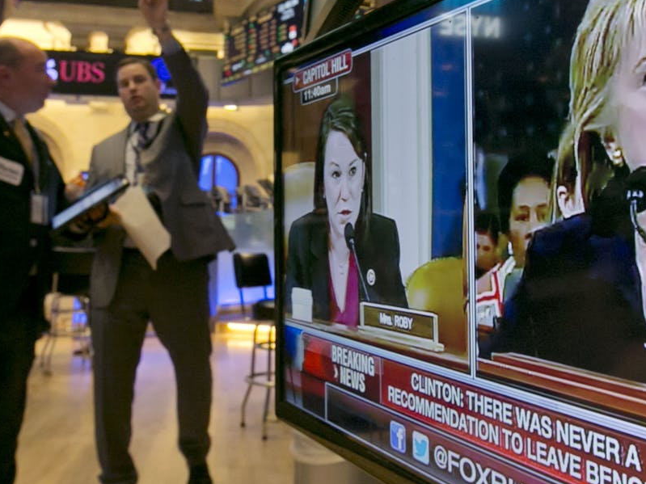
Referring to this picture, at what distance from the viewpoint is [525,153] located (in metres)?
0.60

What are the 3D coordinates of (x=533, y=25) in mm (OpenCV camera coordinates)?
(192, -197, 589)

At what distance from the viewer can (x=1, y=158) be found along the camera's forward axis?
1896 millimetres

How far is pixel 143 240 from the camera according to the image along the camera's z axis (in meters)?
2.24

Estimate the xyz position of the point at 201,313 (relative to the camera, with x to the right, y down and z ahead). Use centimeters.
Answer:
(-46, 27, 255)

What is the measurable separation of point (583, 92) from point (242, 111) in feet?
36.7

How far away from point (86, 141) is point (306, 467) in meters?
10.7

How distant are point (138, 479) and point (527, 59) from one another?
2.72 metres

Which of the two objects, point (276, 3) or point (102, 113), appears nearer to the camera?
point (276, 3)

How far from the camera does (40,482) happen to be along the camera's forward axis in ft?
9.51

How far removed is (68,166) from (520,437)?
11511 millimetres

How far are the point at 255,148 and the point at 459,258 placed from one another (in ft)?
36.1

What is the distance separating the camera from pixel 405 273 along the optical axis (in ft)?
2.53

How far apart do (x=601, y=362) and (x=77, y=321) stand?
8.47m

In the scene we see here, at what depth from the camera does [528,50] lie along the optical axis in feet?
1.95

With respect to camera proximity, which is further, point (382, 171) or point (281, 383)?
point (281, 383)

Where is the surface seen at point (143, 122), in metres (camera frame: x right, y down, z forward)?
(-0.68, -0.46, 2.53)

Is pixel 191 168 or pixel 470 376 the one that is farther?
pixel 191 168

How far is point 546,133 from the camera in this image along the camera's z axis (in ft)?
1.91

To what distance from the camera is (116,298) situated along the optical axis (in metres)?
2.40

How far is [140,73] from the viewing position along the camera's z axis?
2455mm

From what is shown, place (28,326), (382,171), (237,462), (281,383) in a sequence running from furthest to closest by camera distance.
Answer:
(237,462) > (28,326) > (281,383) > (382,171)

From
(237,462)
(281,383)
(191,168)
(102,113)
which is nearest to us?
(281,383)
